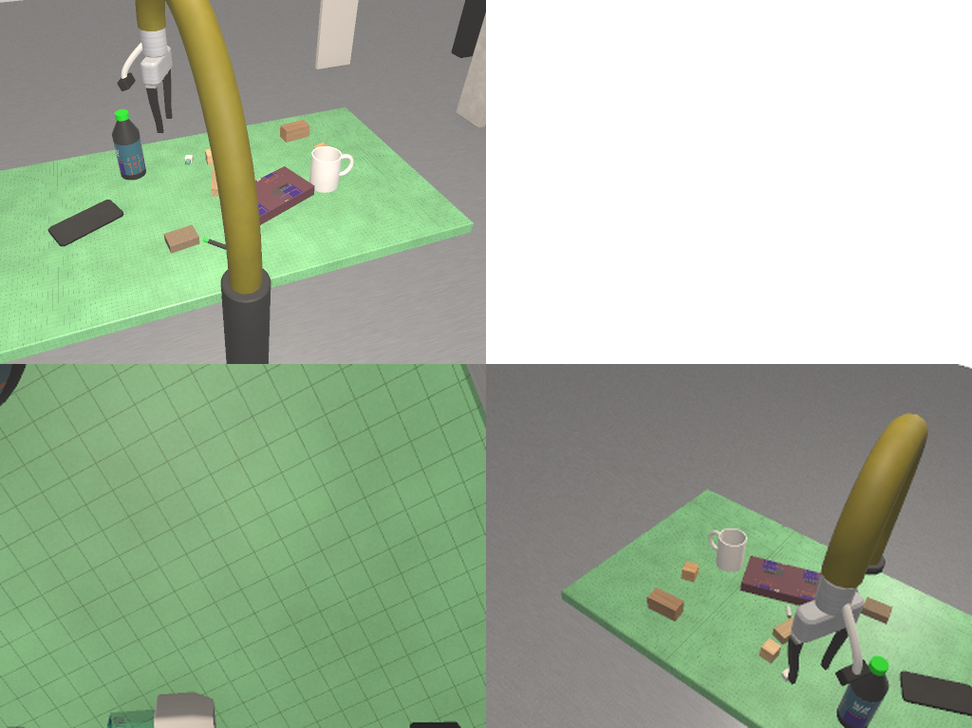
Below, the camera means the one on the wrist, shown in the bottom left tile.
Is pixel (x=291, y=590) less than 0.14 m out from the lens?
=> no
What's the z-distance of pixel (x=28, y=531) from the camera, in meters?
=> 0.199 m
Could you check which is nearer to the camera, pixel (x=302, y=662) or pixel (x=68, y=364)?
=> pixel (x=68, y=364)
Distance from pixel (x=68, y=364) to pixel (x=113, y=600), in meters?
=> 0.070 m
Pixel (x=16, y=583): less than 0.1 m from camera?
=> no
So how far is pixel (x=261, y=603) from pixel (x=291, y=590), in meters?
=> 0.010 m
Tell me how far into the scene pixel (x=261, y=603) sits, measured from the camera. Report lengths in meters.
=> 0.209 m
